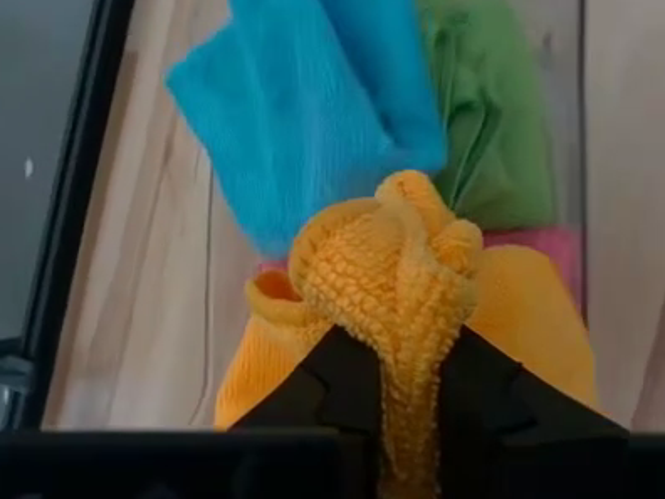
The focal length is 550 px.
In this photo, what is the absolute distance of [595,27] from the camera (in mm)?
270

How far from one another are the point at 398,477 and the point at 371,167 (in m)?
0.114

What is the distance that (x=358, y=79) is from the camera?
183 mm

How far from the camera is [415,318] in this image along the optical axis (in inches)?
3.33

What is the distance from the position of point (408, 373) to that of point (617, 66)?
0.253 meters

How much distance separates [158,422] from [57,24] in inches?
65.77

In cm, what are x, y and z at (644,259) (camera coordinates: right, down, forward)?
(15.3, 0.5, 26.0)

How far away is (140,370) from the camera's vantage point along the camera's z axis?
15.37 inches

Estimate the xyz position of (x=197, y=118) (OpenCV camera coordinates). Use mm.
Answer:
(-59, -57, 237)

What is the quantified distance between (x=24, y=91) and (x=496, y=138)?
74.76 inches

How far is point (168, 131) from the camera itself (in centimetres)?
38.5

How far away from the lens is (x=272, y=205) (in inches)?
8.92

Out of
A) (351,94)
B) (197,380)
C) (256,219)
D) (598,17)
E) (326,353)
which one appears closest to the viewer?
(326,353)

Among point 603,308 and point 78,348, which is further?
point 78,348

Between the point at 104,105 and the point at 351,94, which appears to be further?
the point at 104,105

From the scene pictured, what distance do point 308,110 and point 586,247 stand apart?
0.549 feet

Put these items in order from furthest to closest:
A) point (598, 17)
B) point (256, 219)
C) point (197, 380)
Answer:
1. point (197, 380)
2. point (598, 17)
3. point (256, 219)

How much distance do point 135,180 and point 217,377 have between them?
153 mm

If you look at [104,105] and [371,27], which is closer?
[371,27]

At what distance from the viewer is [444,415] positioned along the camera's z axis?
77 mm

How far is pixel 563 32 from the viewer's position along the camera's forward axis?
10.90 inches

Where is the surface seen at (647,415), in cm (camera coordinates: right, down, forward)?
(15.3, 8.1, 25.8)

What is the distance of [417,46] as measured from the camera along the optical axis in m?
0.183
